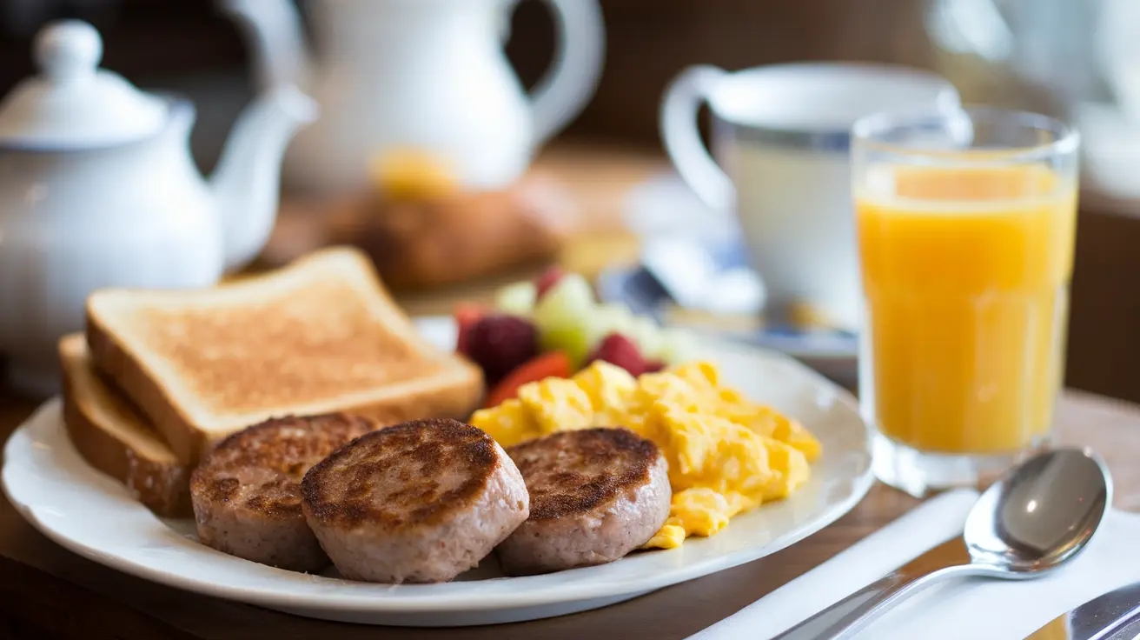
- the glass of orange juice seen at x=961, y=289 to the toasted bread seen at x=275, y=354 dist: 0.213m.
- the glass of orange juice seen at x=961, y=289 span across: 0.060m.
- est. length of the glass of orange juice seen at x=961, y=289: 0.111m.
- nearest pick (the scrambled egg, the toasted bread seen at x=275, y=354): The scrambled egg.
- estimated depth of the metal spoon: 0.468m.
